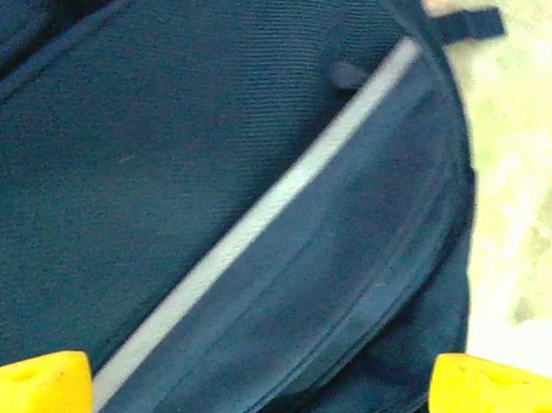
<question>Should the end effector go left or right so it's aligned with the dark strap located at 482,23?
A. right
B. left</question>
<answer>A</answer>
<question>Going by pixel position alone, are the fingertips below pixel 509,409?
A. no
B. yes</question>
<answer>A</answer>
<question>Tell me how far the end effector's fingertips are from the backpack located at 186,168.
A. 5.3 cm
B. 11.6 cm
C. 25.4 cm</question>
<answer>B</answer>
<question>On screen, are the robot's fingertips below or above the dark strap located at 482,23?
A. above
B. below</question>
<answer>B</answer>
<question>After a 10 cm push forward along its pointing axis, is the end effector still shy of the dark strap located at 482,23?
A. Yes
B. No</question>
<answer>A</answer>
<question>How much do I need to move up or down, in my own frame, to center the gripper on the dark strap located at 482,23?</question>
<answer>up: 1.1 cm</answer>
